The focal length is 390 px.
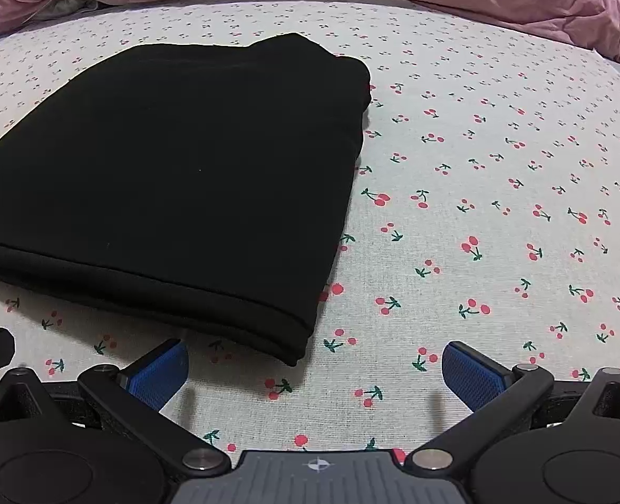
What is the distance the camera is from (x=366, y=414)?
0.149 meters

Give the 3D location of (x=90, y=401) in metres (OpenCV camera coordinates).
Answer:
(-0.050, 0.034, 0.075)

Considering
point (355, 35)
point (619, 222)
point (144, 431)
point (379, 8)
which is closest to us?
point (144, 431)

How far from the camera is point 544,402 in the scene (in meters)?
0.076

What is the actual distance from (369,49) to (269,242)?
322 millimetres

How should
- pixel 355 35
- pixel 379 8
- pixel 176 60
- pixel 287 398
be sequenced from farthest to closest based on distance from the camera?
pixel 379 8
pixel 355 35
pixel 176 60
pixel 287 398

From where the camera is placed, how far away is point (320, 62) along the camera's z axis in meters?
0.291

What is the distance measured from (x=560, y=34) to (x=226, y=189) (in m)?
0.713

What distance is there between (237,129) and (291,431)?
0.551ft

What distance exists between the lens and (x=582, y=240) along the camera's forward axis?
0.215 meters

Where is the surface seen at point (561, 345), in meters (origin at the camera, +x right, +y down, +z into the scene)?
(0.128, 0.048, 0.167)

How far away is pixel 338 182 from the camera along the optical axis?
0.663 ft

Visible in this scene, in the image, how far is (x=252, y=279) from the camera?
15.2 centimetres

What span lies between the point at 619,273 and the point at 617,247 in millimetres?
25

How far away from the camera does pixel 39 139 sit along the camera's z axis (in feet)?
0.696

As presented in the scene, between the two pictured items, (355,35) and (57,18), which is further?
(57,18)

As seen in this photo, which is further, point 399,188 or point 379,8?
point 379,8

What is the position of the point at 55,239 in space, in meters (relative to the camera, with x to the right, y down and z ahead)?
(-0.123, -0.006, 0.161)

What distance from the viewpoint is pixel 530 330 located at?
0.173 metres

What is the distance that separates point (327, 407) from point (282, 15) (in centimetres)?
49.8

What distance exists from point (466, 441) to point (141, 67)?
33.9 centimetres

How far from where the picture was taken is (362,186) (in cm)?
23.7

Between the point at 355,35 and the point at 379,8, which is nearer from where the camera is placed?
the point at 355,35
